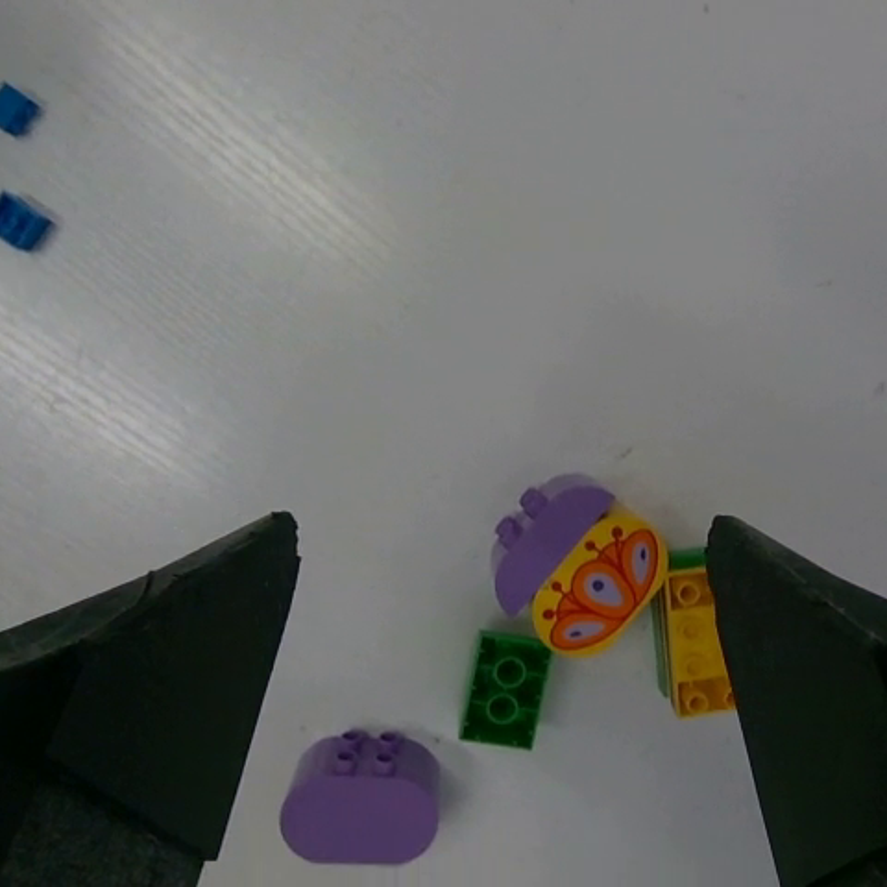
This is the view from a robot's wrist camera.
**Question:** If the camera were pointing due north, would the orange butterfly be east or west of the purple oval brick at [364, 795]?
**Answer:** East

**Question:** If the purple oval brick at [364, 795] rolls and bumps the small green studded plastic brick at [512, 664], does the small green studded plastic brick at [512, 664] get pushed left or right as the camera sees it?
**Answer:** Right

